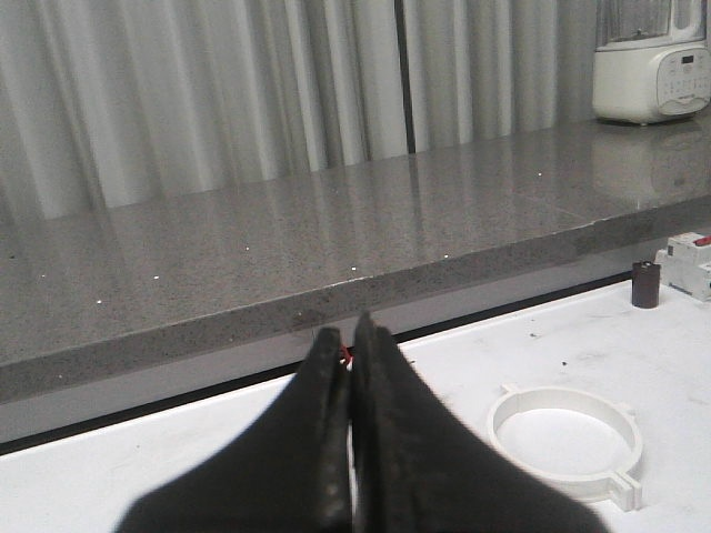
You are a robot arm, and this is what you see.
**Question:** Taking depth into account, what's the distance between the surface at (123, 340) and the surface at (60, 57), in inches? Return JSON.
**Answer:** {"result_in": 29.1}

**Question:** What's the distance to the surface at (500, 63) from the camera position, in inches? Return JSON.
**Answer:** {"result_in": 51.3}

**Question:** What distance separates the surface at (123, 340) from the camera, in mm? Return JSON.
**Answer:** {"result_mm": 561}

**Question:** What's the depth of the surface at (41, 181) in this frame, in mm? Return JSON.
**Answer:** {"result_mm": 1078}

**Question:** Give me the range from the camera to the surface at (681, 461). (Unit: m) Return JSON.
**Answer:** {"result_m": 0.437}

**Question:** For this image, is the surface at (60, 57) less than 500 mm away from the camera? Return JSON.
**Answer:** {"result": false}

